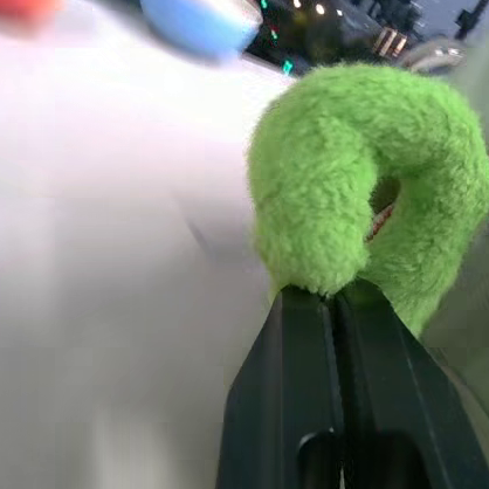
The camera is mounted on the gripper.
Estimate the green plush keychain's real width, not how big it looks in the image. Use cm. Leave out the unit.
5

